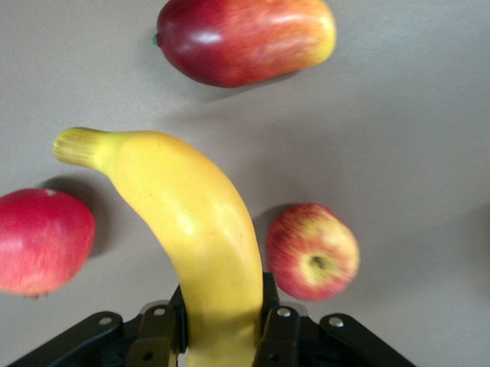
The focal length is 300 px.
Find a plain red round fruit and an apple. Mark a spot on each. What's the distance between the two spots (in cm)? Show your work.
Plain red round fruit: pixel (47, 225), depth ≈ 20.2 cm
Apple: pixel (311, 248), depth ≈ 21.4 cm
Difference in the image plane ≈ 18.5 cm
Depth difference = 21.4 − 20.2 = 1.2 cm
Distance = √(difference in the image plane² + depth difference²) = √(18.5² + 1.2²) = 18.5 cm
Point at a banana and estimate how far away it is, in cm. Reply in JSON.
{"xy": [187, 202], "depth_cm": 10.7}
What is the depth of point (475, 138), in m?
0.267
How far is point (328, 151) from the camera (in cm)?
26.1
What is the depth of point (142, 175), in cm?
10.9
